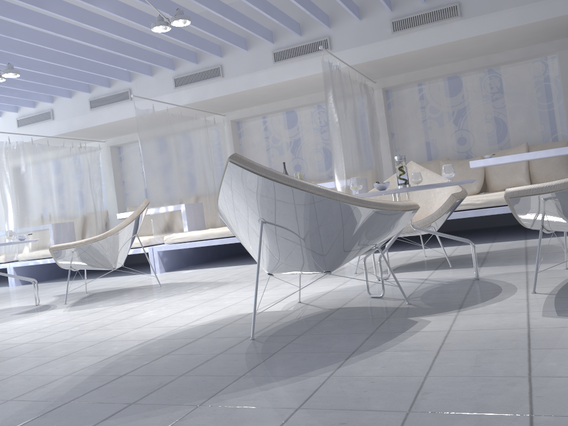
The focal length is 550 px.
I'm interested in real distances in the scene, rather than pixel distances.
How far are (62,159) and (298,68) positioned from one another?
151 inches

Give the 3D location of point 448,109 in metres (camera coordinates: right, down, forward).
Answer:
(2.04, -1.28, 6.85)

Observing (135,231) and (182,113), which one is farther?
(182,113)

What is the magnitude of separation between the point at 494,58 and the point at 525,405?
5963 mm

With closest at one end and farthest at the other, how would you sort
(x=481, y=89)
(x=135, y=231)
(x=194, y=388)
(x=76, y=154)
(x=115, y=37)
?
(x=194, y=388), (x=135, y=231), (x=481, y=89), (x=115, y=37), (x=76, y=154)

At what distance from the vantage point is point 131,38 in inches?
223

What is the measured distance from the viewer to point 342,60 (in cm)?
611

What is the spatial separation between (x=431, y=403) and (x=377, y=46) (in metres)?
5.19

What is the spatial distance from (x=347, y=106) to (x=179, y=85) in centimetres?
250

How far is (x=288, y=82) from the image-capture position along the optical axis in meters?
6.50

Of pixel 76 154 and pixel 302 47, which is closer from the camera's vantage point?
pixel 302 47

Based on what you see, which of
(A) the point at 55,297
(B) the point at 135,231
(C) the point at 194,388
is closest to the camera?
(C) the point at 194,388

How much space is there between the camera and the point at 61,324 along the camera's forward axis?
3295 millimetres

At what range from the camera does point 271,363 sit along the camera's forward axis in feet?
6.03

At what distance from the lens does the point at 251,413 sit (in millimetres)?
1400

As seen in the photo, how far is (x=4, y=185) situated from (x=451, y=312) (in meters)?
6.41

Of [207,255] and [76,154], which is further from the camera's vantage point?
[76,154]

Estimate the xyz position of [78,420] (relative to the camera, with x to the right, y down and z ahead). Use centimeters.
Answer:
(-56, 57, 151)

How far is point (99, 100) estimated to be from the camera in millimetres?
7488

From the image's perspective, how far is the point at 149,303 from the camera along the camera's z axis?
3701mm

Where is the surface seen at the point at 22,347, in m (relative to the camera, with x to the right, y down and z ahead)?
(-1.27, 0.66, 2.69)

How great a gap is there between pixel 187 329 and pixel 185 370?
753 millimetres

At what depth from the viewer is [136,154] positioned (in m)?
8.77
